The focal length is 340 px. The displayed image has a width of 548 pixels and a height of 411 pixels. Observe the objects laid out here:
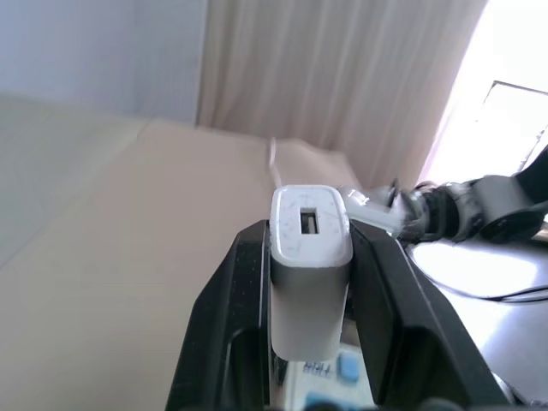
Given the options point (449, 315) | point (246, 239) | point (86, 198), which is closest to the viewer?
point (449, 315)

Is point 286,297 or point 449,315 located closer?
point 449,315

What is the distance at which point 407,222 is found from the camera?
328 millimetres

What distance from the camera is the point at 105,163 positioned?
1.542 feet

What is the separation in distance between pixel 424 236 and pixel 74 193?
0.392 meters

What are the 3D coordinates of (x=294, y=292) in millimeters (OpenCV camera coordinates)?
(5, 23, 89)

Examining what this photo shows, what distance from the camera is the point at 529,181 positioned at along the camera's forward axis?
320 mm

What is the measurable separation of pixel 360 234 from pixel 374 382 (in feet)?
0.111

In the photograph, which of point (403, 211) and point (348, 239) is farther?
point (403, 211)

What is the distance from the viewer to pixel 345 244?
3.49 inches

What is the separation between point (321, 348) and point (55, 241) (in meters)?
0.305

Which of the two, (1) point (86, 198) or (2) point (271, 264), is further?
(1) point (86, 198)

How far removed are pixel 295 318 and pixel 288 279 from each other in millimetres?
17

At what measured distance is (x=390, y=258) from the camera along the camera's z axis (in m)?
0.073

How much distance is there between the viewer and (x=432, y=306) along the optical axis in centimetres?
6.3

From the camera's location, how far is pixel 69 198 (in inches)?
15.09

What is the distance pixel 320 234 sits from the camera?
91 mm

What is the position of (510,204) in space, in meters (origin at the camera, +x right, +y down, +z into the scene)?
(0.225, -0.002, 0.318)

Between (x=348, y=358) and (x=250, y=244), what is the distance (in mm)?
184

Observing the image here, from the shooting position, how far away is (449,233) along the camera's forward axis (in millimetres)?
343

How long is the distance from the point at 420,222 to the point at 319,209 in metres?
0.268

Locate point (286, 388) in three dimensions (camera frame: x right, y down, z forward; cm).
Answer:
(0.8, 11.3, 20.8)

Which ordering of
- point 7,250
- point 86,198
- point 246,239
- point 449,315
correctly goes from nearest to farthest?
point 449,315
point 246,239
point 7,250
point 86,198
